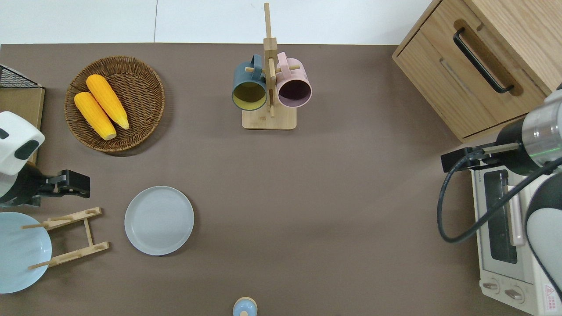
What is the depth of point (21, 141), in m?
0.405
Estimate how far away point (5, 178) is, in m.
0.399
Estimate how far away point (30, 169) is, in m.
0.454
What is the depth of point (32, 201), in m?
0.554
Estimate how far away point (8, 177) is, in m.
0.403
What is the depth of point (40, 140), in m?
0.425
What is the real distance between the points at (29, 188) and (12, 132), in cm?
9.0
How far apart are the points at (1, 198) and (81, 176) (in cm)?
11.3
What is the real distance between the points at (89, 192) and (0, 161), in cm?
19.5
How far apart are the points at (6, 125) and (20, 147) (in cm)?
4.1
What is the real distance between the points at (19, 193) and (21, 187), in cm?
1.2
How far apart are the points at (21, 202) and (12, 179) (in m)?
0.063
